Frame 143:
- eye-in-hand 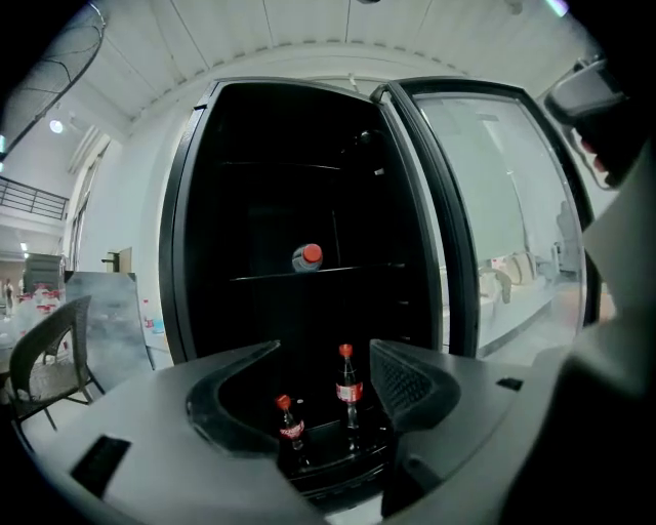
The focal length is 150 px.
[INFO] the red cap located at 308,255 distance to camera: 10.3 inches
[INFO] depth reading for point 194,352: 4.7 inches
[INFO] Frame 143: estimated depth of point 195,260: 6.0 inches
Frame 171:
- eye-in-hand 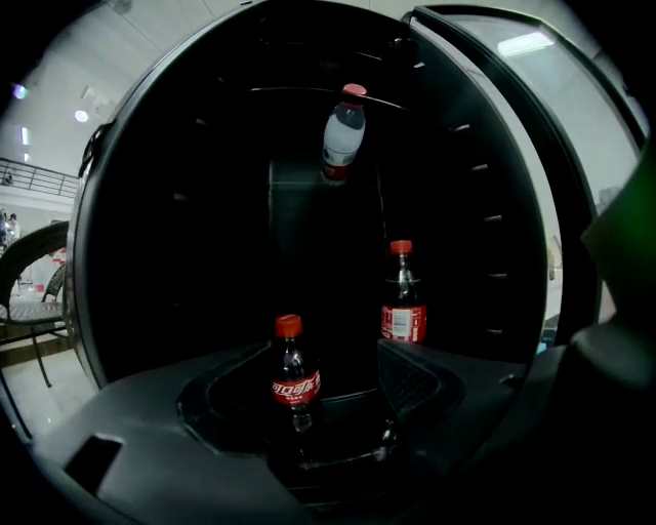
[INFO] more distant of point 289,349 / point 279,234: point 279,234
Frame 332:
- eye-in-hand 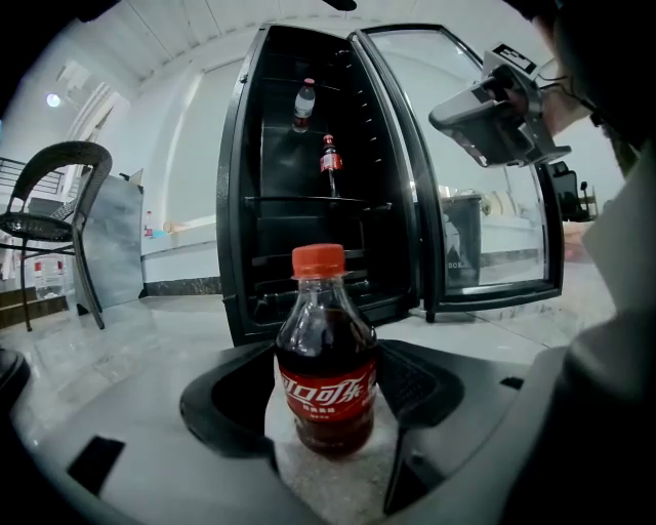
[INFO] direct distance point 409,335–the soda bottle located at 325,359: 9.2 inches
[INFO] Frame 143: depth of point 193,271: 5.8 inches
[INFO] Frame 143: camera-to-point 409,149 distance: 9.2 inches
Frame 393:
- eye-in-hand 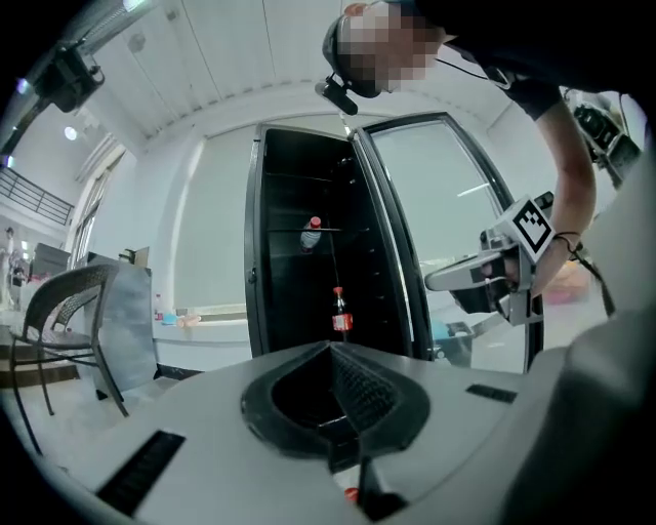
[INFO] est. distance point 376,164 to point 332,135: 9.0 inches
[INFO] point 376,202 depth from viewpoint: 17.5 inches
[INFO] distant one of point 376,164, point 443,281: point 376,164
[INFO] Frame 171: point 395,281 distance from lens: 7.6 inches
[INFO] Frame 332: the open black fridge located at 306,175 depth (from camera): 21.9 inches
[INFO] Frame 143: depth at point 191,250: 5.7 inches
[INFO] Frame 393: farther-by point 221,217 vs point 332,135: 28.6 inches
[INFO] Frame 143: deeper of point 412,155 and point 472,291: point 412,155
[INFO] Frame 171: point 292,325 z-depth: 6.1 inches
